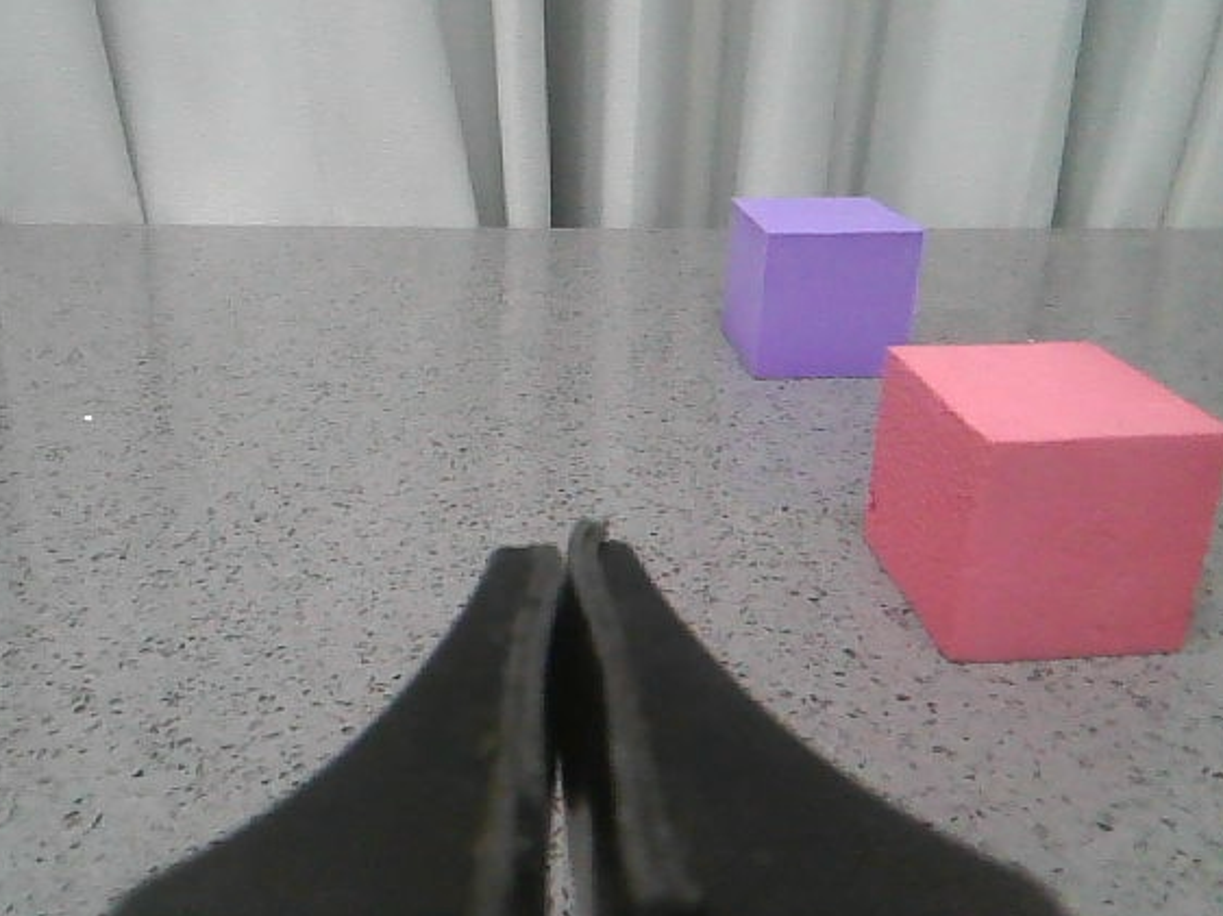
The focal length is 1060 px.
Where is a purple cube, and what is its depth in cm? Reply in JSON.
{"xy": [819, 283], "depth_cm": 40.9}
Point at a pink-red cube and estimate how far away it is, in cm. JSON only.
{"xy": [1041, 497], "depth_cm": 24.0}
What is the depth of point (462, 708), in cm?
8.2
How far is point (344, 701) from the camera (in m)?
0.242
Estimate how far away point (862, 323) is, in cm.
41.7
